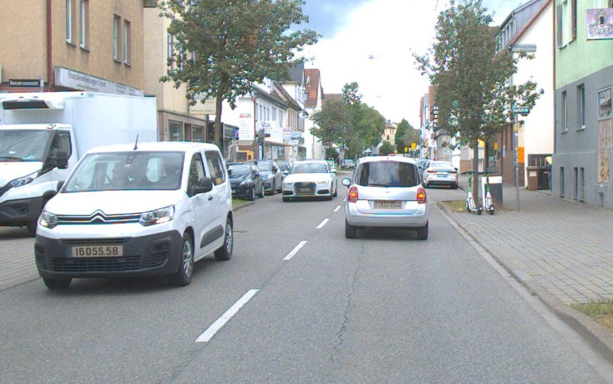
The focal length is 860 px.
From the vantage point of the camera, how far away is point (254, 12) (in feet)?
95.7

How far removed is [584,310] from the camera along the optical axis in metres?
8.46

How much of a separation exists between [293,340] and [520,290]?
3970 mm

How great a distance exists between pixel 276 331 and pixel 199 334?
0.69 metres

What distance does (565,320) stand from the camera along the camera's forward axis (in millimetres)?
8506

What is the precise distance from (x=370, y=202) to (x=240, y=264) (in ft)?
12.6

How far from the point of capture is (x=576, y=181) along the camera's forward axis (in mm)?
29208

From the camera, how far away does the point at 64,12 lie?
25424 millimetres

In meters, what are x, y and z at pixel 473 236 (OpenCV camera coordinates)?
(3.43, 0.88, 17.61)

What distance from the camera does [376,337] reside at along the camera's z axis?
24.8 ft

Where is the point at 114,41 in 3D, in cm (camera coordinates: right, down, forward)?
(-652, -488, 2982)

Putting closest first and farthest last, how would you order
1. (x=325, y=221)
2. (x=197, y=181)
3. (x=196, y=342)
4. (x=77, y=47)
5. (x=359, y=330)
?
(x=196, y=342) < (x=359, y=330) < (x=197, y=181) < (x=325, y=221) < (x=77, y=47)

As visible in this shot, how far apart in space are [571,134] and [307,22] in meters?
10.3

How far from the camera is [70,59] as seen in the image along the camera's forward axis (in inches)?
1021

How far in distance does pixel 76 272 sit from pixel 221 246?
259 centimetres

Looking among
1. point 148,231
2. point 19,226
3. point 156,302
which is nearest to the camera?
point 156,302

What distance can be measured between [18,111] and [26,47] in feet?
17.4

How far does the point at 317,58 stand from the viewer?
29588mm

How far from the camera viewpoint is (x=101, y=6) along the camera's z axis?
2855 cm

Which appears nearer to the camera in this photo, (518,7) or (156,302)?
(156,302)

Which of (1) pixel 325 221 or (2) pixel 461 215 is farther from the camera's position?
(2) pixel 461 215

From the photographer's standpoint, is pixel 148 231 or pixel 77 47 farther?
pixel 77 47

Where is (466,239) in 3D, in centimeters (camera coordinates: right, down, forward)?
(318, 90, 1702)
